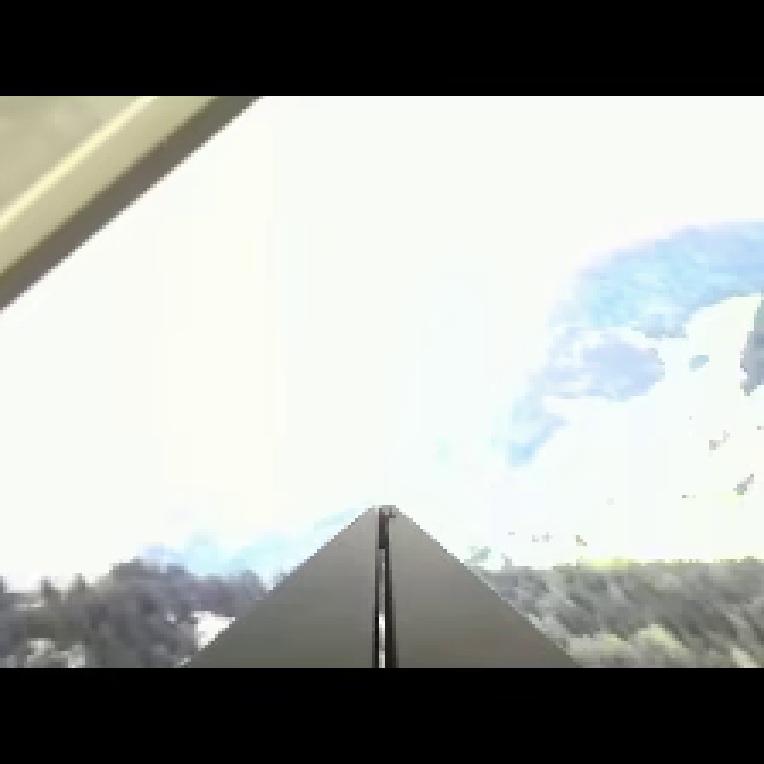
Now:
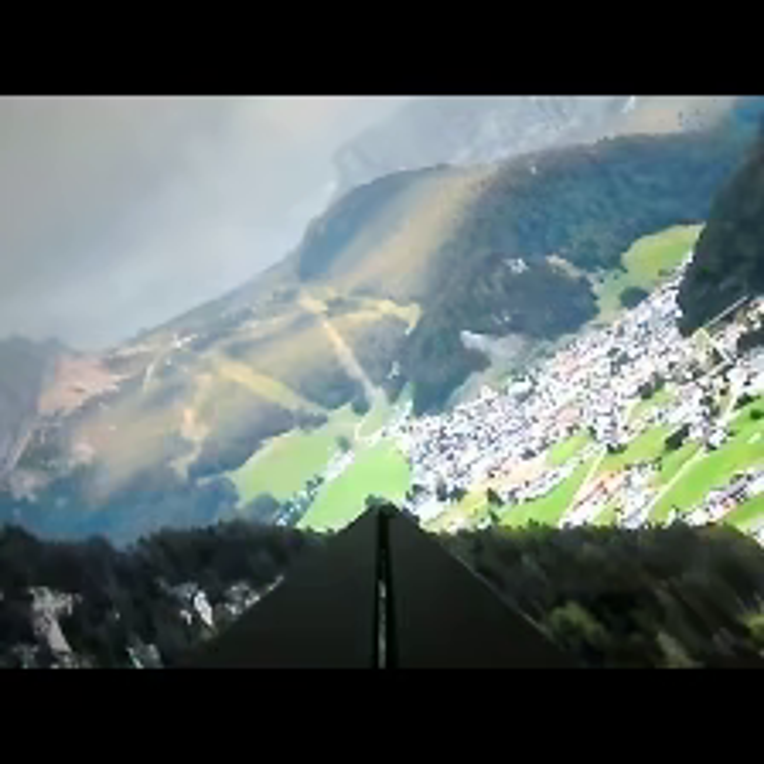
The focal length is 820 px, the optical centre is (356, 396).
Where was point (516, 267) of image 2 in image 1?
[592, 339]
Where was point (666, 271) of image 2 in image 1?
[727, 337]
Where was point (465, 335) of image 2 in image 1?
[547, 400]
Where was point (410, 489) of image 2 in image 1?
[500, 533]
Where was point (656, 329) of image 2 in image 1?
[719, 388]
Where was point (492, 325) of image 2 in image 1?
[571, 390]
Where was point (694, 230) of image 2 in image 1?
[751, 301]
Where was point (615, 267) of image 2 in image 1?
[679, 336]
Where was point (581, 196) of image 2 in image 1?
[648, 275]
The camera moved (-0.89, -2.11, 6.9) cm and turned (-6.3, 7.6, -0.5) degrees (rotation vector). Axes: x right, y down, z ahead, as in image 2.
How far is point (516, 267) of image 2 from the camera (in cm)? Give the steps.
Same point in image 1: (592, 339)
Lens distortion: small
Without the rotation = (592, 339) rotated by (6.3, -7.6, 0.5) degrees = (481, 252)
Shift in x = 481 − 516 = -35 px
Pixels from centre = 481 − 356 = 125 px
Depth = (focal length × move right − pixels from centre × move ahead) / shift = (820 × (-0.89) − 125 × 6.9) / (-35) = (-729.8 − 862.5) / (-35) = -1592.3 / (-35) = 45.5 cm
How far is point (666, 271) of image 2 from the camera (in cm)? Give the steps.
Same point in image 1: (727, 337)
Lens distortion: small
Without the rotation = (727, 337) rotated by (6.3, -7.6, 0.5) degrees = (607, 253)
Shift in x = 607 − 666 = -59 px
Pixels from centre = 607 − 356 = 251 px
Depth = (focal length × move right − pixels from centre × move ahead) / shift = (820 × (-0.89) − 251 × 6.9) / (-59) = (-729.8 − 1731.9) / (-59) = -2461.7 / (-59) = 41.7 cm
